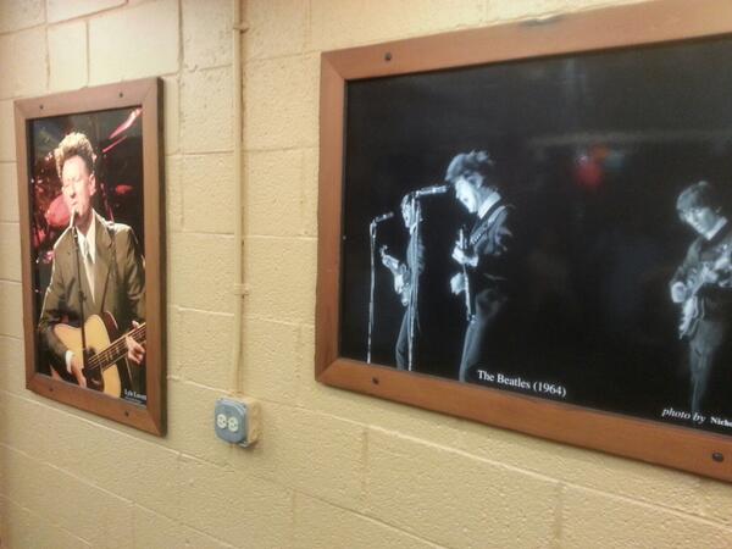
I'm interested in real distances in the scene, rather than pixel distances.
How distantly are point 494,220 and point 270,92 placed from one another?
65 cm

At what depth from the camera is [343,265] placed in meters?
1.17

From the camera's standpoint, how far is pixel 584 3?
2.90ft

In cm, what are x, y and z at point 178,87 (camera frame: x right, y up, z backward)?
(-50, 50, -140)

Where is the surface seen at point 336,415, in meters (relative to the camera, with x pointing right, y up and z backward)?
(-0.07, -0.33, -1.21)

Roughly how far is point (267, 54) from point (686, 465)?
47.5 inches

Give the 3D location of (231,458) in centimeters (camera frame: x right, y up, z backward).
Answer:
(-36, -49, -139)

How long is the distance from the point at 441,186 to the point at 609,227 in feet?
1.05

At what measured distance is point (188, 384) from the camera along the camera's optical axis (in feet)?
4.78

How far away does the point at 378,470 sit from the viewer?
1.16 meters

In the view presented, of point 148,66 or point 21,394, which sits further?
point 21,394

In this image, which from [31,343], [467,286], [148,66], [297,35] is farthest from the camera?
[31,343]

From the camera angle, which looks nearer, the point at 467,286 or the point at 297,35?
the point at 467,286

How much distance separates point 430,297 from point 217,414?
2.23 ft

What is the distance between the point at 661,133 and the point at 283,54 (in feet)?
2.74

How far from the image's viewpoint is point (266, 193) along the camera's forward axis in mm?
1278

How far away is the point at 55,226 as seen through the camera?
1671 millimetres

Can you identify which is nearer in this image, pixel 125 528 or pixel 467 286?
pixel 467 286

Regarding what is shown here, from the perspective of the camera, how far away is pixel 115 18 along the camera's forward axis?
1.51 meters

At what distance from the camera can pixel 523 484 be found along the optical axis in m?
1.00

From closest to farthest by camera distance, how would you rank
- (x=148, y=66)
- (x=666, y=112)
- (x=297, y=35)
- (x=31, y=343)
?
(x=666, y=112), (x=297, y=35), (x=148, y=66), (x=31, y=343)

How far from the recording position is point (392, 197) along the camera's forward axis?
1.10 metres

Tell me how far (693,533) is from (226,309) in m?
1.10
